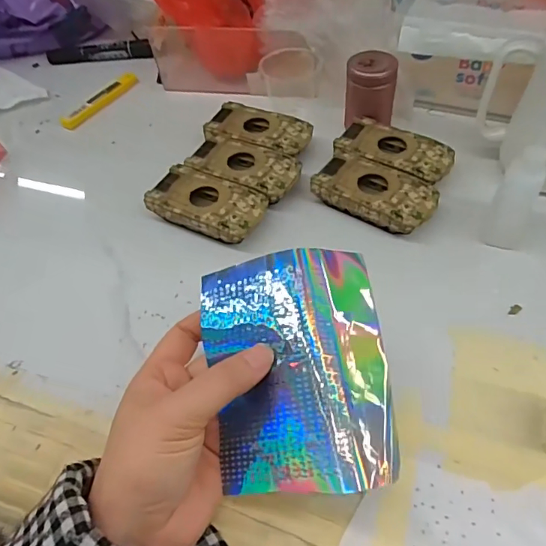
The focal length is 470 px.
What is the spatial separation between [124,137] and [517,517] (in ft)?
1.509

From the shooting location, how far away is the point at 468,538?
24.8 cm

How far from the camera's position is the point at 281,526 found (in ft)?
0.816

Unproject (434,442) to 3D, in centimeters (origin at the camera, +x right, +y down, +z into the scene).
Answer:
(9.6, 10.0, 28.0)

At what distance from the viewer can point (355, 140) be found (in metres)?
0.418

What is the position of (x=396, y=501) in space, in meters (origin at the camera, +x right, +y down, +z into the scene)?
(0.068, 0.125, 0.259)

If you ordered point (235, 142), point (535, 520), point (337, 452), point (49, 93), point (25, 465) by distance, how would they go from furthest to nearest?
1. point (49, 93)
2. point (235, 142)
3. point (25, 465)
4. point (535, 520)
5. point (337, 452)

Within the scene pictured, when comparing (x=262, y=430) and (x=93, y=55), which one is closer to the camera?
(x=262, y=430)

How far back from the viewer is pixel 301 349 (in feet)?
0.801

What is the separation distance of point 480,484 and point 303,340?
0.130 metres

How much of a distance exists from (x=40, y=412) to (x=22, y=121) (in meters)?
0.345

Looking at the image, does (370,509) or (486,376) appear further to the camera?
(486,376)

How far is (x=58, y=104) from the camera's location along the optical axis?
0.528 metres

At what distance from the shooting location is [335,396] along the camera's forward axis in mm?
237

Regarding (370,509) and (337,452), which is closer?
(337,452)

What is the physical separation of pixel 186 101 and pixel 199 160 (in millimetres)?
135

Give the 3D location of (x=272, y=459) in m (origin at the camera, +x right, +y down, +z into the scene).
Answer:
(0.000, 0.093, 0.235)

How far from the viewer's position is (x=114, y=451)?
0.740 ft

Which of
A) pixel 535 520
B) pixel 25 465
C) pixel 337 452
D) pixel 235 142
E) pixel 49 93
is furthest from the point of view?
pixel 49 93

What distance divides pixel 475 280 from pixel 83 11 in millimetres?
552

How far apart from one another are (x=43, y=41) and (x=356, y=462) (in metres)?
0.617

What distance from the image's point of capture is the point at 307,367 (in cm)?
24.0

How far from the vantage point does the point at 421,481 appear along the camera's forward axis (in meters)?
0.266
